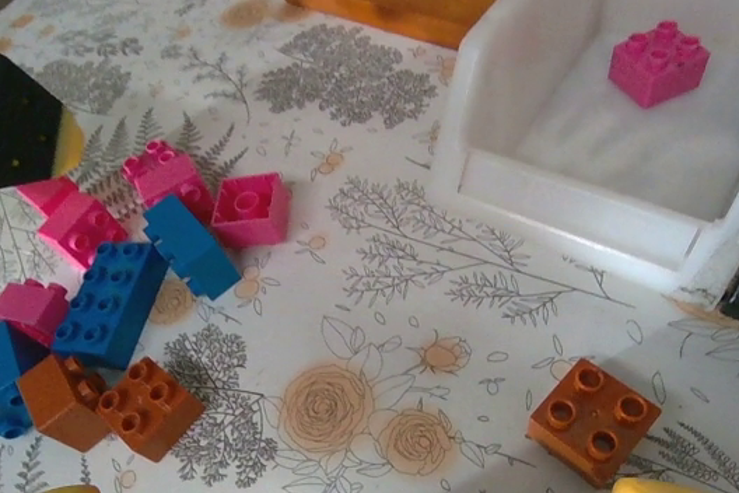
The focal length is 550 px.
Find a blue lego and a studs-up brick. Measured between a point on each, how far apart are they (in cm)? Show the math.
Blue lego: pixel (100, 331), depth ≈ 25.2 cm
Studs-up brick: pixel (591, 422), depth ≈ 18.7 cm
Offset in the image plane ≈ 20.1 cm
Depth offset = 25.2 - 18.7 = 6.5 cm
Straight-line distance = √(offset in the image plane² + depth offset²) = √(20.1² + 6.5²) = 21.1 cm
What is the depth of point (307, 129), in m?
0.33
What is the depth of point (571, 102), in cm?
28.9
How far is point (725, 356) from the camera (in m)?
0.21
